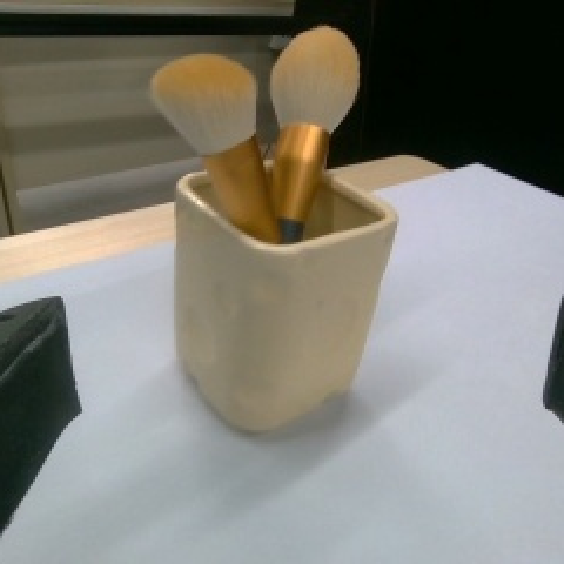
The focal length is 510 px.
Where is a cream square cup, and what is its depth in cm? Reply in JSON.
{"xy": [273, 299], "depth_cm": 20.1}
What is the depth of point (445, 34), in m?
1.13
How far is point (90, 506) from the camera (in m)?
0.21
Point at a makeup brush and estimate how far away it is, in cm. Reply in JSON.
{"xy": [205, 88], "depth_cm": 17.3}
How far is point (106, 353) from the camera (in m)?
0.29
